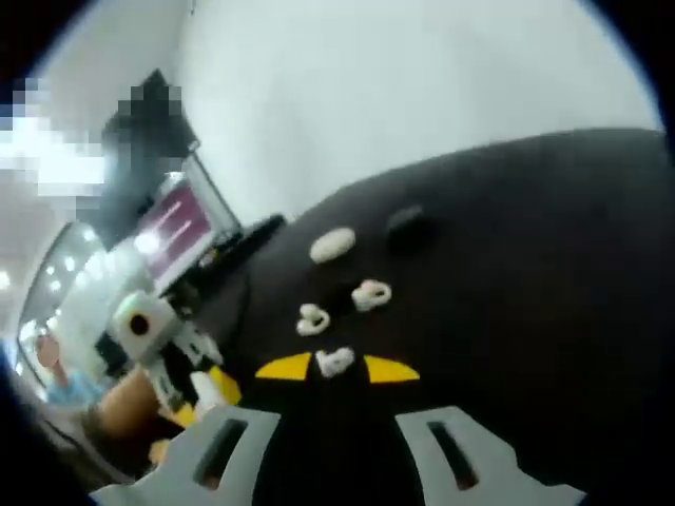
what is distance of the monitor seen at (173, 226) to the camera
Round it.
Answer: about 59 cm
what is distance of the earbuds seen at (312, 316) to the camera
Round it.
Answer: about 18 cm
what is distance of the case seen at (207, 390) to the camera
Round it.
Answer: about 10 cm
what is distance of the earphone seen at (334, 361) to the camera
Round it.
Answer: about 12 cm
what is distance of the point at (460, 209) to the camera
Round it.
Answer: about 21 cm
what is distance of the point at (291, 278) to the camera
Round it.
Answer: about 31 cm
